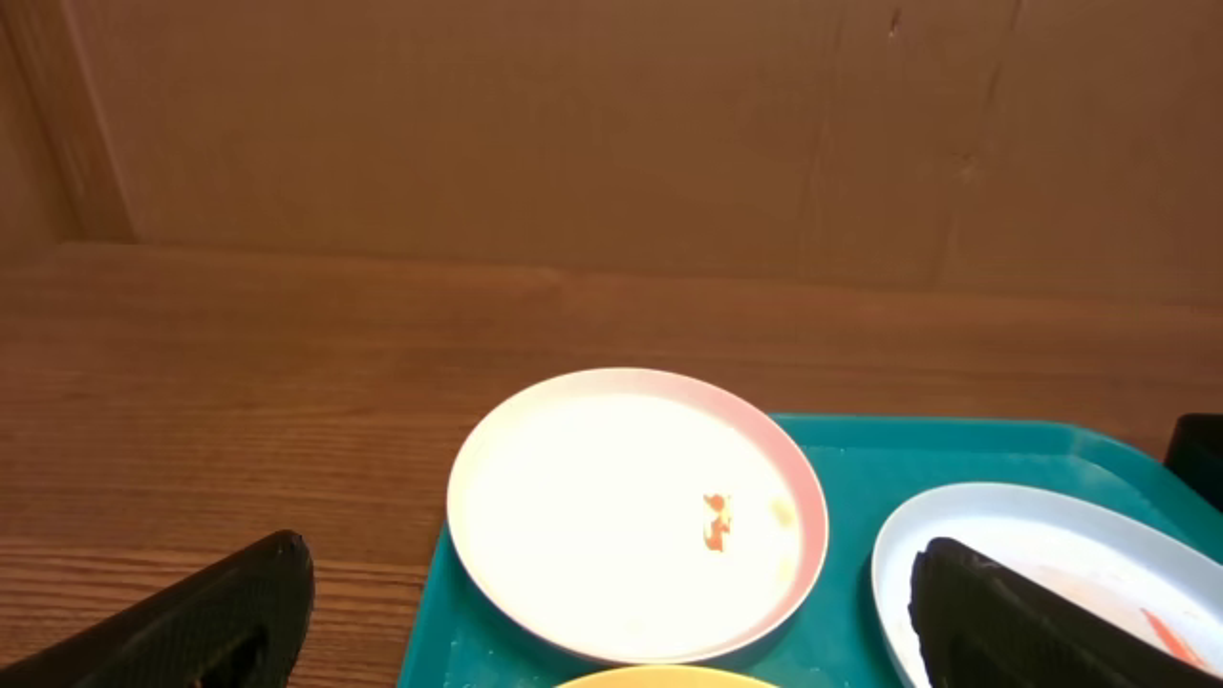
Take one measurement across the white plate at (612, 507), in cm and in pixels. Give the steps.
True size ≈ 18.3 cm
Edge pixels: (448, 515), (826, 515)
Size in pixels = 826 − 448 = 378 px
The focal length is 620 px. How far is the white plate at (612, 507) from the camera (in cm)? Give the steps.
Depth = focal length × true size / size in pixels = 620 × 18.3 / 378 = 30.0 cm
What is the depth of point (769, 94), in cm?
54.2
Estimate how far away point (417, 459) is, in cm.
36.3
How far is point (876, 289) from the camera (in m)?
0.61
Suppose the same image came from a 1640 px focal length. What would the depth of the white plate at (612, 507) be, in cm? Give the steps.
Depth = focal length × true size / size in pixels = 1640 × 18.3 / 378 = 79.4 cm
